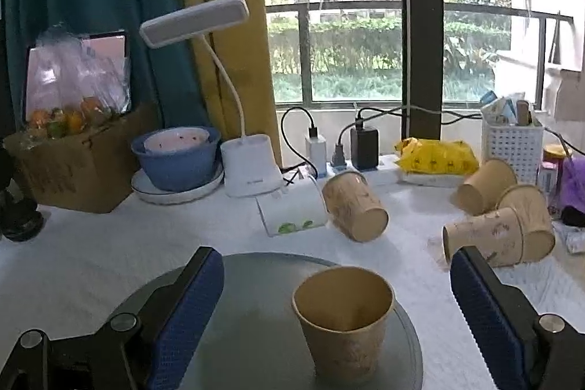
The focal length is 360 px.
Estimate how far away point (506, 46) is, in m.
2.077
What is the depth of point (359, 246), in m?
0.448
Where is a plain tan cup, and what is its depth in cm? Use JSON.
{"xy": [343, 306], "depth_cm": 27.3}
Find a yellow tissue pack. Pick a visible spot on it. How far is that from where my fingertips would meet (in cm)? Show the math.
Where the fingertips would meet: pixel (338, 253), depth ≈ 12.9 cm
Yellow tissue pack: pixel (424, 157), depth ≈ 57.7 cm
Forward = object depth - fingertip depth = 57.7 - 12.9 = 44.8 cm
Right of the fingertips ≈ 14.4 cm
Down from the fingertips ≈ -3.2 cm
Straight-line distance = sqrt(forward^2 + right^2 + down^2) = sqrt(44.8^2 + 14.4^2 + (-3.2)^2) = 47.2 cm
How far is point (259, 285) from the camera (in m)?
0.377
